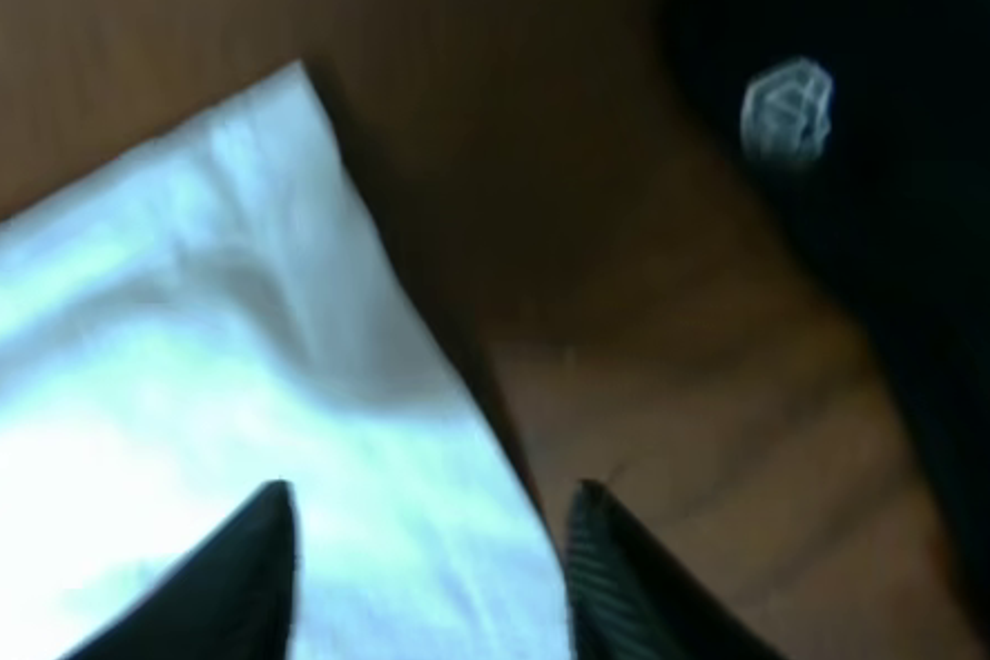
**Is the white cloth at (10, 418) within a radius of 6 inches around the gripper fingertips? Answer yes or no.**
yes

